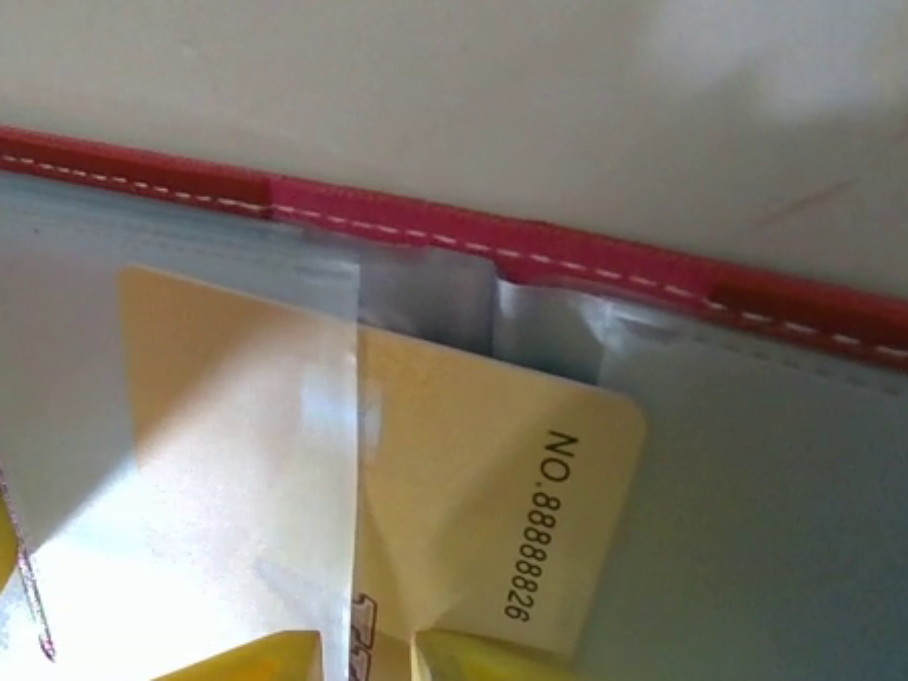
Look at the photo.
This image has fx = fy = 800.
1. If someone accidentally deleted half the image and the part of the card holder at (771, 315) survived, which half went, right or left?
left
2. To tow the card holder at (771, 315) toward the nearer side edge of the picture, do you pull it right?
yes
